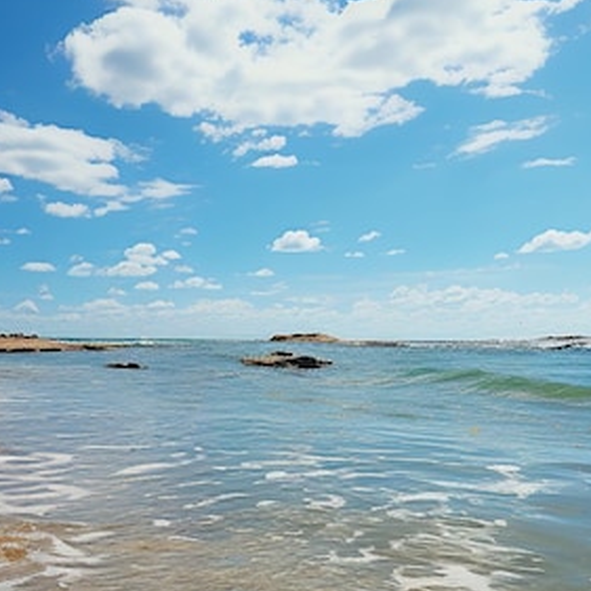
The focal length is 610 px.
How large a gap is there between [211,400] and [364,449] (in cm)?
904

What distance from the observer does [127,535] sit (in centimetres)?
511

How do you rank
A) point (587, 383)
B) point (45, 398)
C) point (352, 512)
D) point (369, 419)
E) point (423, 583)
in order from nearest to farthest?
point (423, 583) < point (352, 512) < point (369, 419) < point (45, 398) < point (587, 383)

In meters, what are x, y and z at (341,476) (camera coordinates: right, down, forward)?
(0.61, 2.55, 8.18)

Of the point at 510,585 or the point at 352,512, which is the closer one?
the point at 510,585

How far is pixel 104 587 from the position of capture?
12.7 feet

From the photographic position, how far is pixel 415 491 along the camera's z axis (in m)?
7.51

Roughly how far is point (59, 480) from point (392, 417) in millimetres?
10146

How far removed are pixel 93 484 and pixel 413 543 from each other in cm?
394

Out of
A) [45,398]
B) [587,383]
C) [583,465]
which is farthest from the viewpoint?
[587,383]

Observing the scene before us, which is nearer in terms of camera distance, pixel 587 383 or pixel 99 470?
pixel 99 470

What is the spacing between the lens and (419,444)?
11378mm

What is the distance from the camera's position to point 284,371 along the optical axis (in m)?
37.4

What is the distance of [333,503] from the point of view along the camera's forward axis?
667 cm

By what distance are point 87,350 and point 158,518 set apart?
205ft

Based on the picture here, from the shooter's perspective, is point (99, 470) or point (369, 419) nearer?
point (99, 470)

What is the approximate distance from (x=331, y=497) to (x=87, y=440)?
5.37 metres

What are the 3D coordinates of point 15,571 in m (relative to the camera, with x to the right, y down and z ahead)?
(-2.11, 2.09, 4.07)

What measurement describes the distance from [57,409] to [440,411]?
10.6 meters

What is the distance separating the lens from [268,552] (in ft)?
16.0

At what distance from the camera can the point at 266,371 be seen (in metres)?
37.1

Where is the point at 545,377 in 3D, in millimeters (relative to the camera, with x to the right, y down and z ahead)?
(10341, 3895, 27254)

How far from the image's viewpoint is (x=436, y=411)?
17541mm
